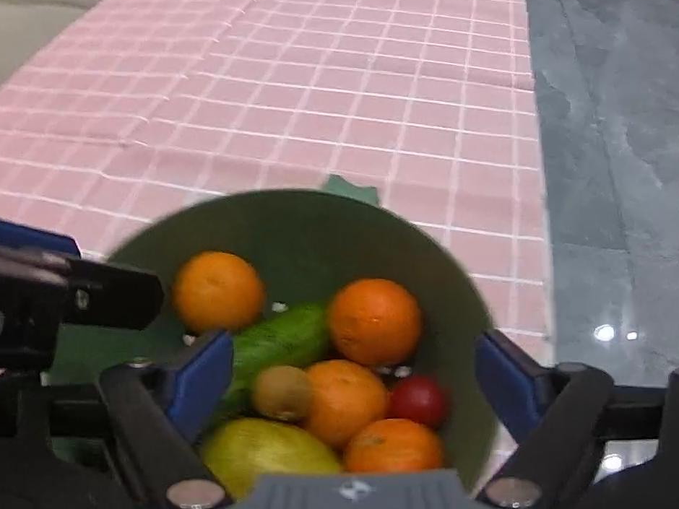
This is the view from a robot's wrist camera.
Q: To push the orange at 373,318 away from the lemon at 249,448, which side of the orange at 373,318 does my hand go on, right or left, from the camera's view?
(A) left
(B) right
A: (A) left
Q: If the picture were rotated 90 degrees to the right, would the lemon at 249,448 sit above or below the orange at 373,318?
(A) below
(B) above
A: (B) above
